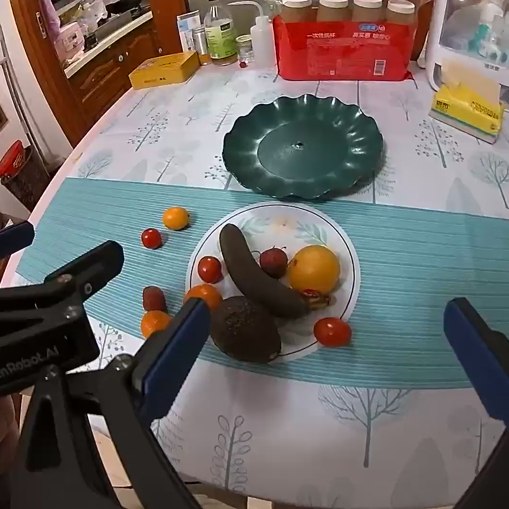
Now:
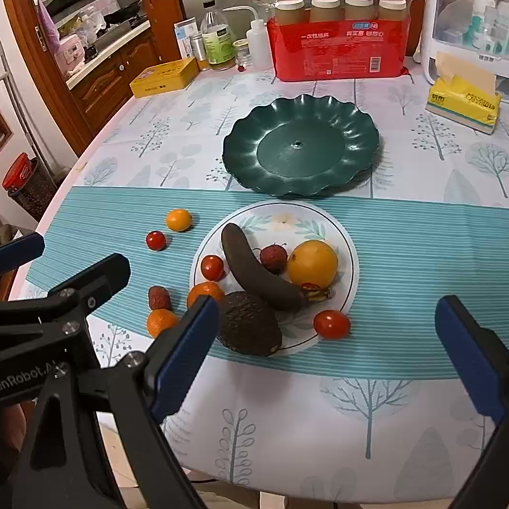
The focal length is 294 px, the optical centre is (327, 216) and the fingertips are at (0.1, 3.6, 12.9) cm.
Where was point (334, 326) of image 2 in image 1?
[335, 334]
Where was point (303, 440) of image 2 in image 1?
[301, 448]
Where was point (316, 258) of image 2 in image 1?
[317, 264]
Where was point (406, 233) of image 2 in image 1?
[407, 241]
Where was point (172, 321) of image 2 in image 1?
[166, 323]
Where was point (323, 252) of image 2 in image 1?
[324, 257]
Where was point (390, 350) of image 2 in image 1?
[390, 360]
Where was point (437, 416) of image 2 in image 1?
[435, 426]
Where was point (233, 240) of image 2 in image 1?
[231, 242]
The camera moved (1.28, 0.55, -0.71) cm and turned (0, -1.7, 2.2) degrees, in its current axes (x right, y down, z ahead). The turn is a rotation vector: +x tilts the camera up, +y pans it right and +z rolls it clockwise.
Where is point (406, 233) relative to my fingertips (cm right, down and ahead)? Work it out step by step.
Same point in image 1: (407, 241)
Lens distortion: too large to triangulate
Depth ≈ 35.6 cm
Right of the camera ≈ 9.8 cm
Down from the camera ≈ 2.2 cm
From the fingertips = (right, down, depth) − fingertips = (9.8, 2.2, 35.6) − (0.1, 3.6, 12.9) = (9.7, -1.4, 22.7) cm
If I closed now, would that point be between the fingertips? no
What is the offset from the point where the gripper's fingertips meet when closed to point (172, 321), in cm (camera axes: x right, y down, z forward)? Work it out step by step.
Same point in image 1: (166, 323)
Lens distortion: too large to triangulate
Depth ≈ 26.7 cm
Right of the camera ≈ -16.5 cm
Down from the camera ≈ 11.3 cm
From the fingertips = (right, down, depth) − fingertips = (-16.5, 11.3, 26.7) − (0.1, 3.6, 12.9) = (-16.6, 7.7, 13.8) cm
If I closed now, would that point be between the fingertips? no
